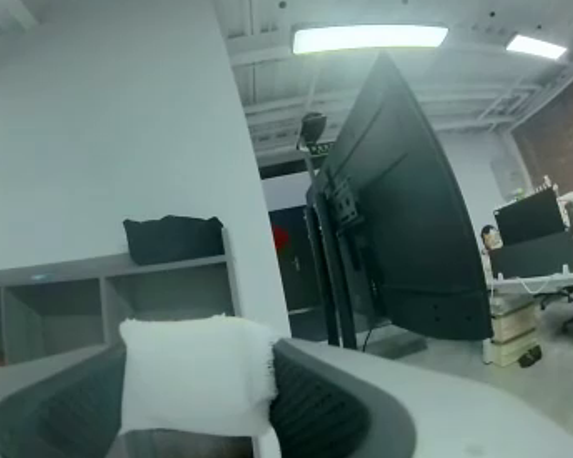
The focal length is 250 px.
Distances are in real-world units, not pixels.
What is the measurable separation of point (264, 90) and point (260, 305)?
7.153ft

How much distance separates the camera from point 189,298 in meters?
0.53

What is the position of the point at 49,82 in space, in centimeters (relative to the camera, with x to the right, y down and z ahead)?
(-86.9, -58.9, 57.6)

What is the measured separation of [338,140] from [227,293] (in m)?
0.73

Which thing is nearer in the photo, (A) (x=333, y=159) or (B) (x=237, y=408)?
(B) (x=237, y=408)

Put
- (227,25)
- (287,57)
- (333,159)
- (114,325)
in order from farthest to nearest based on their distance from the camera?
(287,57)
(227,25)
(333,159)
(114,325)

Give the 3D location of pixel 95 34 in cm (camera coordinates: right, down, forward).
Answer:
(-71.6, -83.0, 65.0)

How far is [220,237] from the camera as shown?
0.49m

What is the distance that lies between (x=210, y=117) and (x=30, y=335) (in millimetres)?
781

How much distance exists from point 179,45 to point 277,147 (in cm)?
262.6

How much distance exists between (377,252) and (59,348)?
39.71 inches

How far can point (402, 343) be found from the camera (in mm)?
3149

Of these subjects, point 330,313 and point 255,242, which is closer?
point 255,242

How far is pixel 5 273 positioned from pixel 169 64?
869mm

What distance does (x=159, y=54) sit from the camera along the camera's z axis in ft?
2.15

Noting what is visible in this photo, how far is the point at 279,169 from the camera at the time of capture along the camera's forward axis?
141.75 inches

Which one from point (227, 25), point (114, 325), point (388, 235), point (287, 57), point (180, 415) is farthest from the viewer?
point (287, 57)

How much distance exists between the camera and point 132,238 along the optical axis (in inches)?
18.27

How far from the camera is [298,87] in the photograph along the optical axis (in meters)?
2.25

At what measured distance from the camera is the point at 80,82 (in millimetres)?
593

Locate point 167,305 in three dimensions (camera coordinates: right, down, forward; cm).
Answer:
(-26.3, 18.3, 51.7)

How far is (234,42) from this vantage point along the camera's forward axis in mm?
1552

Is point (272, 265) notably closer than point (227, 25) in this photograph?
Yes
